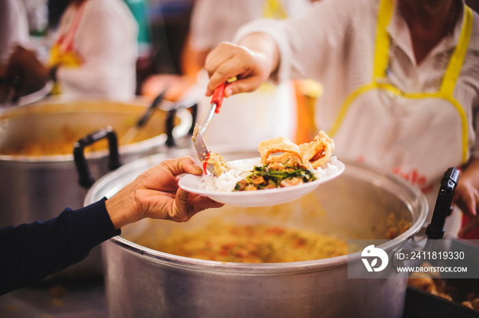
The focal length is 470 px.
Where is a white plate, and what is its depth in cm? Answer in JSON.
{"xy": [260, 194], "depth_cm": 62.4}
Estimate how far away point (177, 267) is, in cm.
65.2
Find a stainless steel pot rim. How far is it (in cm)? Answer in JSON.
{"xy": [253, 267], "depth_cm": 62.3}
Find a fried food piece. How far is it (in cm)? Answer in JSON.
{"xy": [278, 148], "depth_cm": 71.4}
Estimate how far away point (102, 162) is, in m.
1.033
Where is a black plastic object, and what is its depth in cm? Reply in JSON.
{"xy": [443, 204], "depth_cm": 69.3}
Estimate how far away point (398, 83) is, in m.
1.032
